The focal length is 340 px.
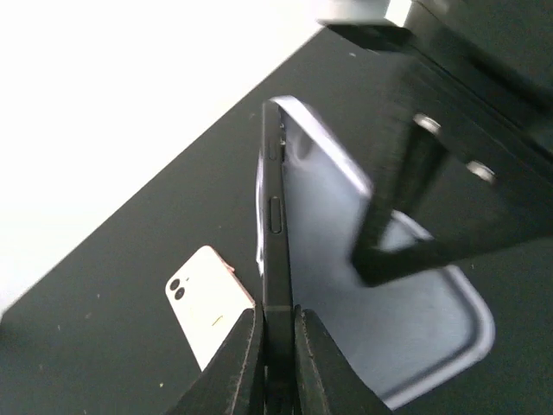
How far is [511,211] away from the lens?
8.5 cm

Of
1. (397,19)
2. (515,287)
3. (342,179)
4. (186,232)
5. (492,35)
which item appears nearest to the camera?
(492,35)

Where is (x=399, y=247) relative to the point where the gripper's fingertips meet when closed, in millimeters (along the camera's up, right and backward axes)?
(20, 43, -25)

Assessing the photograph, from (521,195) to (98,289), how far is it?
1.834 ft

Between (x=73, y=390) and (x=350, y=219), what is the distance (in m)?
0.45

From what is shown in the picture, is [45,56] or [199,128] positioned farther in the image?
[199,128]

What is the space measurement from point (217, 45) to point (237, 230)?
329 millimetres

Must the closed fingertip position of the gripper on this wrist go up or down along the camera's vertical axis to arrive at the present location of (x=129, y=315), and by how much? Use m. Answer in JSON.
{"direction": "down", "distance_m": 0.102}

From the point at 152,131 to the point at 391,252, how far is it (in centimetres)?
55.5

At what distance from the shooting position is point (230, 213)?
43.5cm

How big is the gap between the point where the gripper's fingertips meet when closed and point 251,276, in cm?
26.2

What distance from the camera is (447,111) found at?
9.3 centimetres

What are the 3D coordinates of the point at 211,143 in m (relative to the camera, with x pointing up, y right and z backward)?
(0.111, -0.112, -0.575)

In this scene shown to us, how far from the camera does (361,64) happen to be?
1.508 ft

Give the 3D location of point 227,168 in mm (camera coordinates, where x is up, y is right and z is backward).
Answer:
(61, -73, -501)

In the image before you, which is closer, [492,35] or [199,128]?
[492,35]

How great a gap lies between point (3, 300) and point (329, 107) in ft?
2.35

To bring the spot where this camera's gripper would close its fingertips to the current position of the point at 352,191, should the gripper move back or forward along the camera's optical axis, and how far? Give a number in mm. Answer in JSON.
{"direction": "forward", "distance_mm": 49}

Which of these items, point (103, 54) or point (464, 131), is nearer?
point (464, 131)

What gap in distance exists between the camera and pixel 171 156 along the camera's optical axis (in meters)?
0.62

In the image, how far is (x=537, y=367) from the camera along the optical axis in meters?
0.19

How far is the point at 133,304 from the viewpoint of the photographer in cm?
44.0

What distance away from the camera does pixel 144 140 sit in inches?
23.27

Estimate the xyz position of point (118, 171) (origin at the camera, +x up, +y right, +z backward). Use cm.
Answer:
(6.8, -28.4, -60.4)

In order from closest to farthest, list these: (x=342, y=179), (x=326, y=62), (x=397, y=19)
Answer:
1. (x=397, y=19)
2. (x=342, y=179)
3. (x=326, y=62)

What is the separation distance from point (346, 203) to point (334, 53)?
1.454 ft

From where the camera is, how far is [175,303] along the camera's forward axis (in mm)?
378
